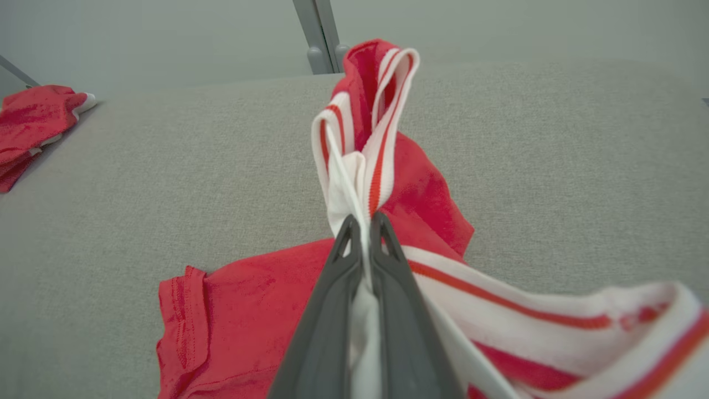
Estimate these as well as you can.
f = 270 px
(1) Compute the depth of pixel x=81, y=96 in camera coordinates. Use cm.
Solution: 45.0
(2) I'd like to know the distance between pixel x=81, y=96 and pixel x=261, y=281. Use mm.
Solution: 511
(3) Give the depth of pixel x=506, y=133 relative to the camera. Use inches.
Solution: 11.3
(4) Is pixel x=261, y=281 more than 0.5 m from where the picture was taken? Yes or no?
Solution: No
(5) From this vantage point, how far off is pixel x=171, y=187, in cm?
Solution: 32.2
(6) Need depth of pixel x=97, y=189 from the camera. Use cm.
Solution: 34.8
